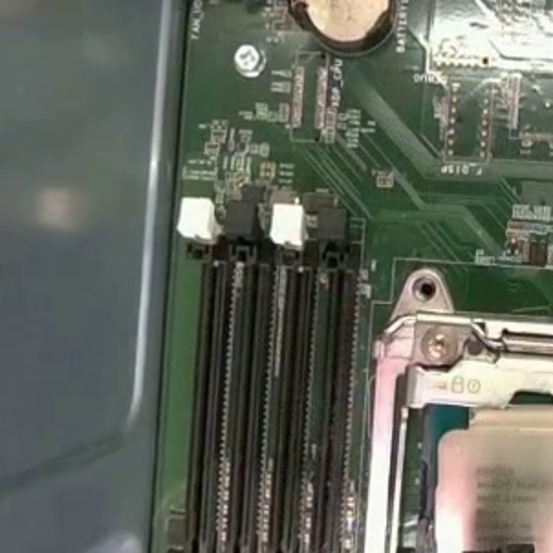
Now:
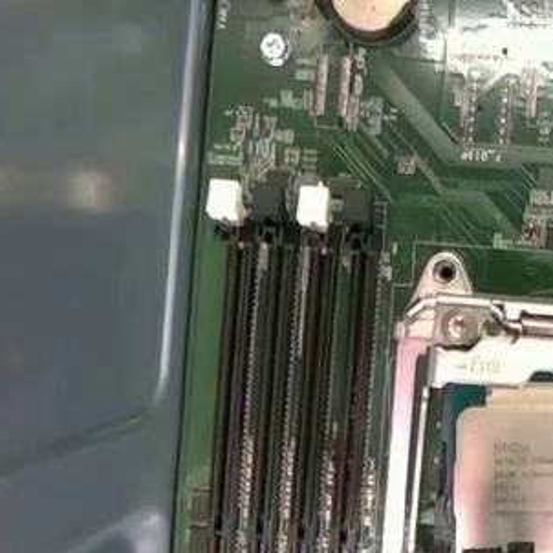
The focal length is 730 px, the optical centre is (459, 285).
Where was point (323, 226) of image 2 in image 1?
[297, 244]
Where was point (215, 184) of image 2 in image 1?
[186, 201]
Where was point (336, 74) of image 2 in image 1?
[312, 85]
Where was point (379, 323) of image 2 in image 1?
[358, 341]
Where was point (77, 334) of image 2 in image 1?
[41, 361]
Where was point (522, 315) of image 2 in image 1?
[504, 334]
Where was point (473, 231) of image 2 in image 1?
[454, 247]
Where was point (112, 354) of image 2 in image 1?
[80, 379]
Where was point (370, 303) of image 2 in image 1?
[349, 321]
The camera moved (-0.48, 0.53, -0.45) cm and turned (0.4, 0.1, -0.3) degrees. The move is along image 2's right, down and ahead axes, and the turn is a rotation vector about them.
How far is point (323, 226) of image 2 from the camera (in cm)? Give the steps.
In image 1: (297, 244)
Lens distortion: small
Corrected for the turn = (297, 244) rotated by (-0.4, -0.1, 0.3) degrees = (296, 248)
Disparity in x = 296 - 323 = -27 px
Pixels from centre = 296 - 459 = -163 px
Depth = (focal length * move right - pixels from centre * move ahead) / disparity = (730 * (-0.48) - (-163) * (-0.45)) / (-27) = (-350.4 - 73.35) / (-27) = -423.75 / (-27) = 15.7 cm
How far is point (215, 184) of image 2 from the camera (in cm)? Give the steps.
In image 1: (186, 201)
Lens distortion: small
Corrected for the turn = (186, 201) rotated by (-0.4, -0.1, 0.3) degrees = (185, 205)
Disparity in x = 185 - 215 = -30 px
Pixels from centre = 185 - 459 = -274 px
Depth = (focal length * move right - pixels from centre * move ahead) / disparity = (730 * (-0.48) - (-274) * (-0.45)) / (-30) = (-350.4 - 123.3) / (-30) = -473.7 / (-30) = 15.8 cm
